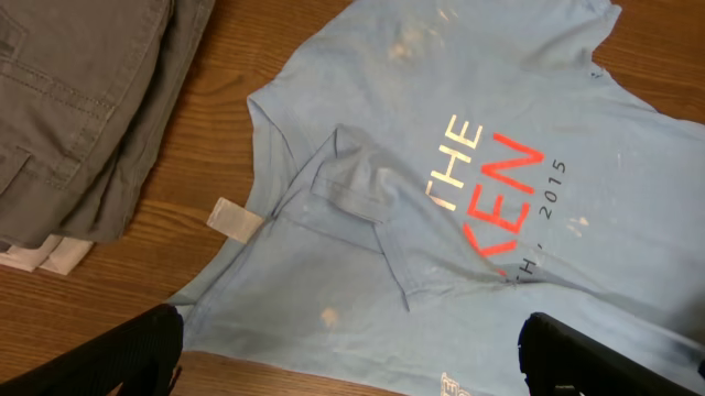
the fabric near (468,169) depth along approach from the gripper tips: 9.5 in
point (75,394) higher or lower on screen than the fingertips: lower
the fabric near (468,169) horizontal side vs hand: right
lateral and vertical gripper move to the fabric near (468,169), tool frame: right by 4.2 in; down by 2.0 in
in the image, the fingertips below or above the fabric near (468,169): below
